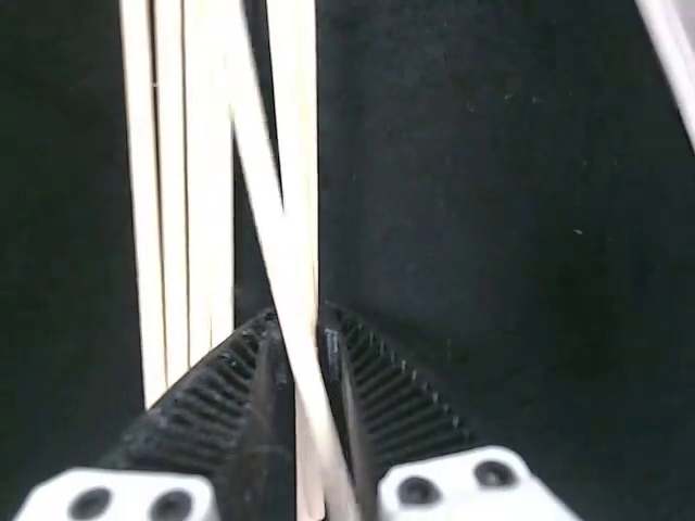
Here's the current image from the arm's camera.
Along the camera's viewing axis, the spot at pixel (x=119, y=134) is 12.9cm out.
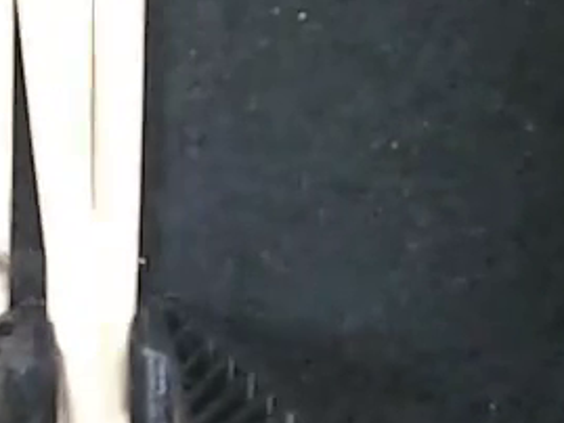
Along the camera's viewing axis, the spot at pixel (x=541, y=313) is 13.1cm out.
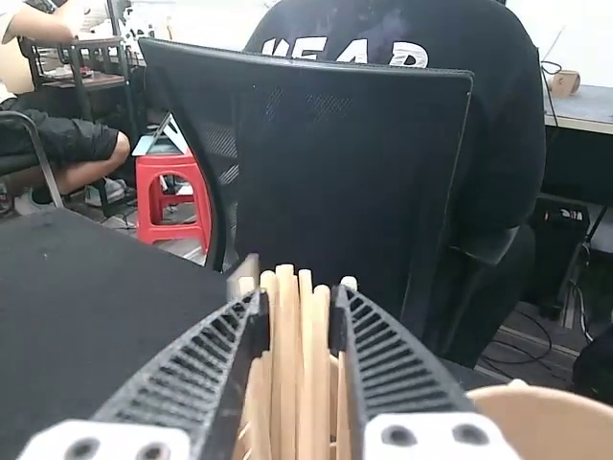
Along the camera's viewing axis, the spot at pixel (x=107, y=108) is 170.3cm out.
